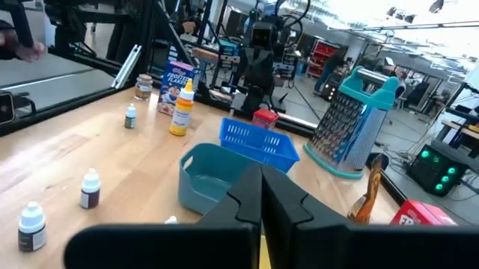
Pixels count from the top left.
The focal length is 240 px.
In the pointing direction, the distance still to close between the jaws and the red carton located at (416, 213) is 12 cm.
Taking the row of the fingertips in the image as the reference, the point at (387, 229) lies below it.
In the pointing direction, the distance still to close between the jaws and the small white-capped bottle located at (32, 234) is 7 cm.
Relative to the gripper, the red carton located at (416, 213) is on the right.
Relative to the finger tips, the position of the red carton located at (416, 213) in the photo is lower.
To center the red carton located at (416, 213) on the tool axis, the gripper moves 18 cm to the right and 12 cm down.
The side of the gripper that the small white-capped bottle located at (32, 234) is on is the left.
